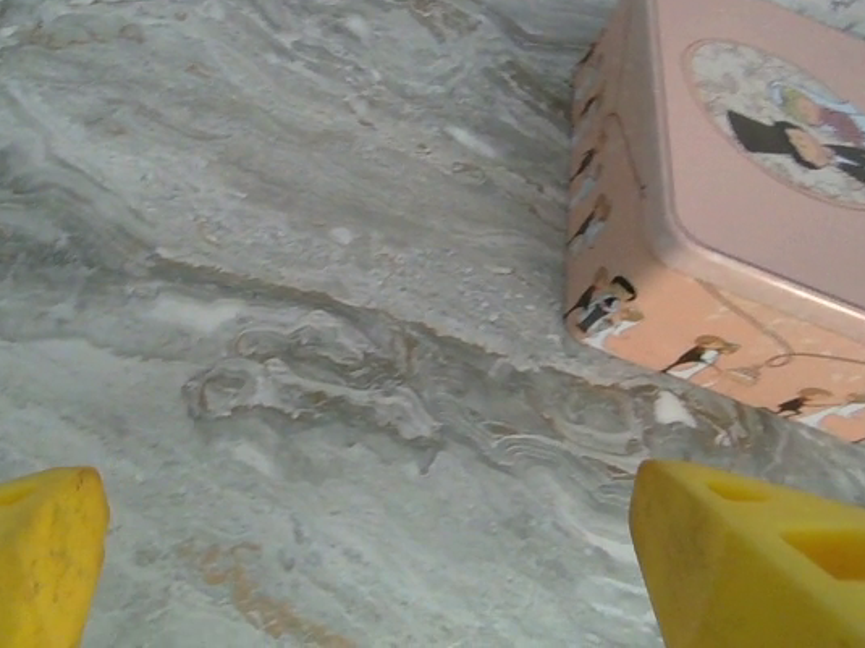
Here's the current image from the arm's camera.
[request] How far apart sideways are the gripper tips and the pink box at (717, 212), and in what direction? No need to be exact.
[reply] right: 143 mm
[request] How much farther forward along the tool axis is the pink box than the fingertips? No need to be exact.
[reply] ~172 mm
